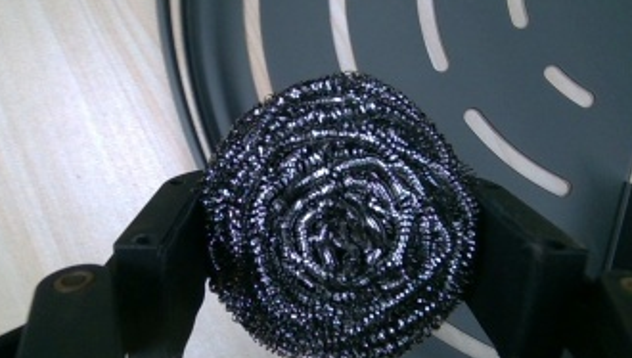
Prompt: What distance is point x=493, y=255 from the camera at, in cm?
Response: Seen from the camera, point x=493, y=255 lies at a depth of 7.6 centimetres.

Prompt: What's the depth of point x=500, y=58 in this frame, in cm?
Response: Point x=500, y=58 has a depth from the camera of 19.3 centimetres.

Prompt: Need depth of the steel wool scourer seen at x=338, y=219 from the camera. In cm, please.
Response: Relative to the camera, the steel wool scourer seen at x=338, y=219 sits at a depth of 6.9 centimetres.

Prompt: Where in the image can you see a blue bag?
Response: I'd need a view that shows the blue bag, and this one doesn't.

